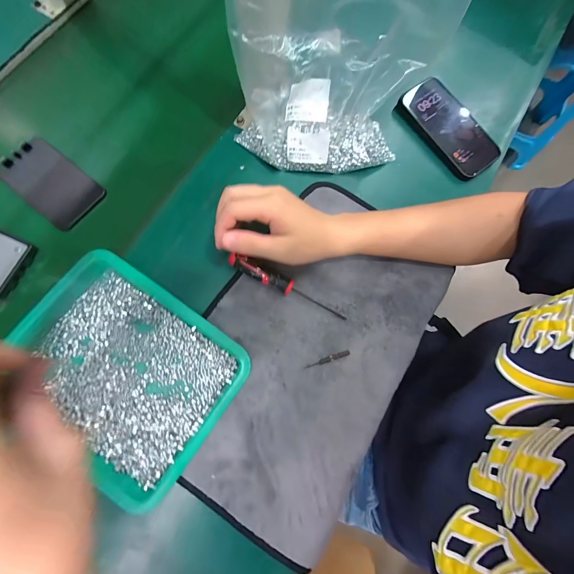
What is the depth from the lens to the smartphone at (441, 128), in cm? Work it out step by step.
Edge pixels: (411, 88), (485, 170)
Actual span across the view: about 15.5 cm
Span in pixels = sqrt((485 - 411)^2 + (170 - 88)^2) = 110 px
Focal length: about 290 px
Depth = focal length * actual span / span in pixels = 290 * 15.5 / 110 = 40.9 cm
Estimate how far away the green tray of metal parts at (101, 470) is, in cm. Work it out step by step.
Edge pixels: (24, 317), (201, 447)
Actual span across the view: about 23.0 cm
Span in pixels = sqrt((201 - 24)^2 + (447 - 317)^2) = 220 px
Depth = focal length * actual span / span in pixels = 290 * 23.0 / 220 = 30.3 cm
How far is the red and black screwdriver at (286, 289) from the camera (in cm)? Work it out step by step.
Edge pixels: (229, 254), (345, 320)
Actual span across the view: about 15.4 cm
Span in pixels = sqrt((345 - 229)^2 + (320 - 254)^2) = 133 px
Depth = focal length * actual span / span in pixels = 290 * 15.4 / 133 = 33.6 cm
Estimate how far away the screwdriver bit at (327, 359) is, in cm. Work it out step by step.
Edge pixels: (304, 367), (350, 352)
Actual span across the view: about 5.4 cm
Span in pixels = sqrt((350 - 304)^2 + (367 - 352)^2) = 48 px
Depth = focal length * actual span / span in pixels = 290 * 5.4 / 48 = 32.6 cm
